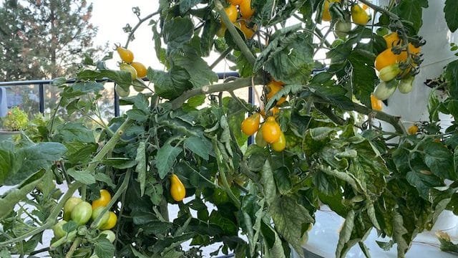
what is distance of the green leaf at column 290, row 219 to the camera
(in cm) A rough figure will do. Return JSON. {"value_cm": 94}
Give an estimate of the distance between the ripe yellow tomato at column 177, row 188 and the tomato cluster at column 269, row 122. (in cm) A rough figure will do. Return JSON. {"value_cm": 17}
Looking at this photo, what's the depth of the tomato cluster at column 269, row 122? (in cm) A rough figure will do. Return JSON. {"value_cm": 92}
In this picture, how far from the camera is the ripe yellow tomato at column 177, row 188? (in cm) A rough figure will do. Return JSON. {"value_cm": 93}
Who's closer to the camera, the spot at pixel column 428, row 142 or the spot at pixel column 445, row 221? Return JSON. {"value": "spot at pixel column 428, row 142"}
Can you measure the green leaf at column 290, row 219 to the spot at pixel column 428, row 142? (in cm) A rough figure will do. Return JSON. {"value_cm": 24}
